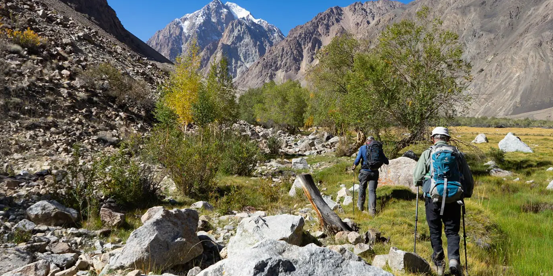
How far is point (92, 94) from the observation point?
19.3m

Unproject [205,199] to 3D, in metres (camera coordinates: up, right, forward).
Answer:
(-2.07, -2.38, 9.78)

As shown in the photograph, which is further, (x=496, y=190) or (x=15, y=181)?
(x=496, y=190)

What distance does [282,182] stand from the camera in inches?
469

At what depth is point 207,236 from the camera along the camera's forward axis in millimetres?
5960

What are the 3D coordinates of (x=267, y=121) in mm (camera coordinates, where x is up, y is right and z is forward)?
(2498, -1278, 42696)

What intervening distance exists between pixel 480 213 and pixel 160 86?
2550cm

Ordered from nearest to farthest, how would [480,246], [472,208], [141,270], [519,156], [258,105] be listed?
[141,270]
[480,246]
[472,208]
[519,156]
[258,105]

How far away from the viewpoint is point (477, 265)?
16.4 ft

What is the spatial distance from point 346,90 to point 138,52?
43652mm

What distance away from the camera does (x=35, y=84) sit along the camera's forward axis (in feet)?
55.1

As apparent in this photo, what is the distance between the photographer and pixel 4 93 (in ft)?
49.4

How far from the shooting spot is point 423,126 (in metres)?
15.2

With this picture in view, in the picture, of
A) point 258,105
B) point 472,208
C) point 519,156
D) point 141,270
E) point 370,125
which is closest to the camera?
point 141,270

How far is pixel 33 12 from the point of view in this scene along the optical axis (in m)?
26.6

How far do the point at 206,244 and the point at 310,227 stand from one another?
2589 millimetres

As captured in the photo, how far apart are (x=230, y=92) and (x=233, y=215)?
14631 mm

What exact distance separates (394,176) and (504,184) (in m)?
6.26

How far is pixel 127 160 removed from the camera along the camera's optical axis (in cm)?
911

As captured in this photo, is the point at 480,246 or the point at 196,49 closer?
the point at 480,246

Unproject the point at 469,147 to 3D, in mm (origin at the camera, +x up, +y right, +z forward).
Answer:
(-542, 11058, 15666)

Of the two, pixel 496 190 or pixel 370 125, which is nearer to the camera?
pixel 496 190

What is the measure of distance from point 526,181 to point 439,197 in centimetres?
1320
